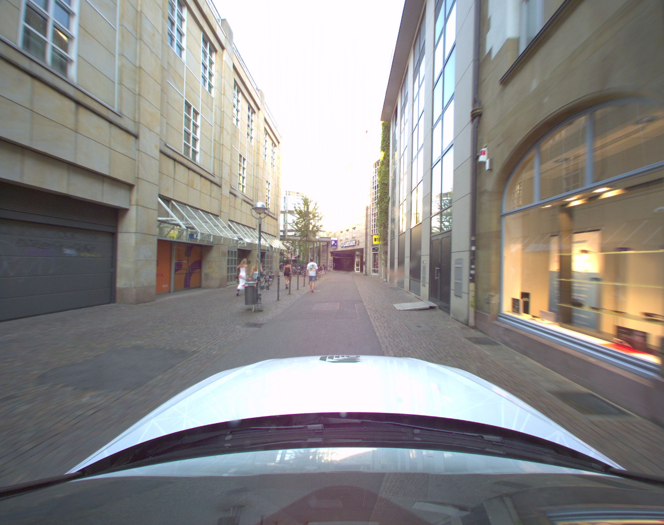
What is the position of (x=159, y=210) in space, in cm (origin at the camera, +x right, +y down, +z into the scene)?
(-673, -188, 945)

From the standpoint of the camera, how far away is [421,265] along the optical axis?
9.83m

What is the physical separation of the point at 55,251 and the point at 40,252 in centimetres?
35

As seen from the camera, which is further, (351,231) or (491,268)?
(351,231)

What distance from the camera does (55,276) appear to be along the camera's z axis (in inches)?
259

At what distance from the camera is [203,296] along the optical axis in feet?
35.0

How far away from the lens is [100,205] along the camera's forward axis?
7.57 m

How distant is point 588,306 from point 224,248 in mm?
14240

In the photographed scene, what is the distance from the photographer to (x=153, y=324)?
5973mm

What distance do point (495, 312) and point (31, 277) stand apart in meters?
10.9

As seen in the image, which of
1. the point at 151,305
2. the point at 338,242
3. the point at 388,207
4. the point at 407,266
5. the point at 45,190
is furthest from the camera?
the point at 338,242

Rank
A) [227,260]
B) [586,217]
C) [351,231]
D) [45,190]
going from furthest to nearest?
1. [351,231]
2. [227,260]
3. [45,190]
4. [586,217]

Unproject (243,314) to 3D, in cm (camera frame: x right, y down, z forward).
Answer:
(-278, 158, 744)

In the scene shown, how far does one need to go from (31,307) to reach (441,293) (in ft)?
35.5

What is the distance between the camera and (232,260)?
15.6 meters

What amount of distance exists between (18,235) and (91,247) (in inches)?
65.5

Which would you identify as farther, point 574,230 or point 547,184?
point 547,184

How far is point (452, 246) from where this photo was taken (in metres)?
6.88

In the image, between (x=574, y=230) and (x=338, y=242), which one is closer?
(x=574, y=230)

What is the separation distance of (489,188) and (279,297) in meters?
8.09

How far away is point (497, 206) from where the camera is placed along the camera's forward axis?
5.26 meters

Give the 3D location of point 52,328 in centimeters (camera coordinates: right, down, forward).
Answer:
(-615, 144, 537)

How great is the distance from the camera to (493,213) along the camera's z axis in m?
5.28
